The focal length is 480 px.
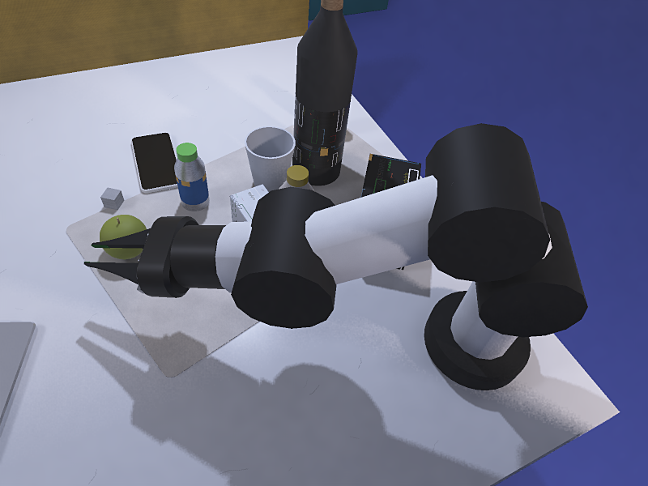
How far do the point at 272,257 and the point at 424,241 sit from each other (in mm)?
145

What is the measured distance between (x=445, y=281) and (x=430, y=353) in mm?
136

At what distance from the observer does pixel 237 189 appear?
832 mm

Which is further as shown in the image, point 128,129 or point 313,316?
point 128,129

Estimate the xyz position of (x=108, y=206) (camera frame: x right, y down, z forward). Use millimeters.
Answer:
(-348, -58, 778)

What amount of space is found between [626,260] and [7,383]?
1.865m

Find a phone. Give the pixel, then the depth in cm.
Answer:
[155, 162], 84.5 cm

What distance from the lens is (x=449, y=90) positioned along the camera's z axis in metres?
2.337

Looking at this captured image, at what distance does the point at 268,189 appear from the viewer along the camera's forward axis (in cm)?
82.3

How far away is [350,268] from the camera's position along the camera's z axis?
48.1 centimetres

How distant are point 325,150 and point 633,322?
1324 mm

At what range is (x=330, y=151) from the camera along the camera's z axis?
800mm

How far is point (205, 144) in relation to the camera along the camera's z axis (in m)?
0.901

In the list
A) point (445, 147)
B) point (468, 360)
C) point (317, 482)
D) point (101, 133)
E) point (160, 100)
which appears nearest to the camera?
point (445, 147)

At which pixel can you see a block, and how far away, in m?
[112,198], 0.763 m

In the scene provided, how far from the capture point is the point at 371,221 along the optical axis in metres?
0.464

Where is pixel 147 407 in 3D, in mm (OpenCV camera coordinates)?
(-215, 200, 586)

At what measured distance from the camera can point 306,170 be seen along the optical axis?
2.175ft

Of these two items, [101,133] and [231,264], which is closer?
[231,264]

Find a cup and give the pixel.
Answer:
(270,147)

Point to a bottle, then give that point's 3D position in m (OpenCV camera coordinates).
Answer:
[323,93], at (-0.001, -0.219, 0.709)
